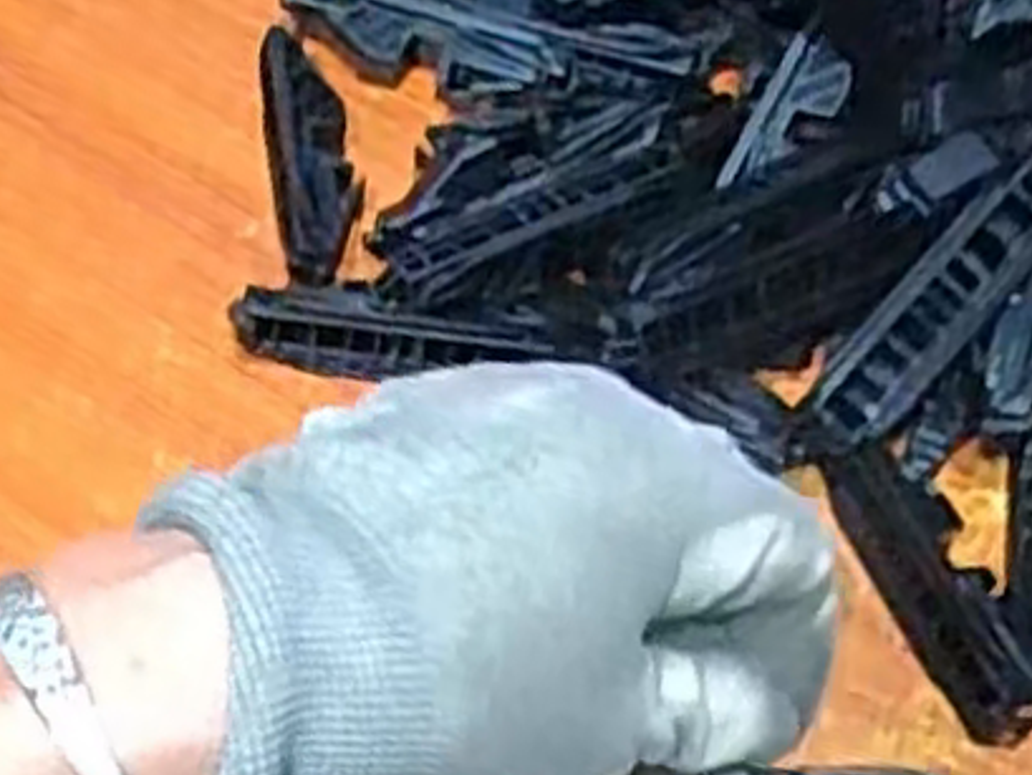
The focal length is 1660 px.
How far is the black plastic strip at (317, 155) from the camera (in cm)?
42.4
